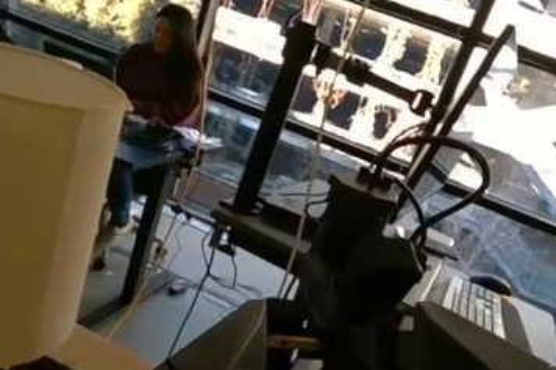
Q1. relative position of the white lamp at (11, 117) wrt fingertips in gripper coords
In centimetres, please. Say it as you would aloud.
A1. left twenty centimetres; up one centimetre; forward twenty-five centimetres

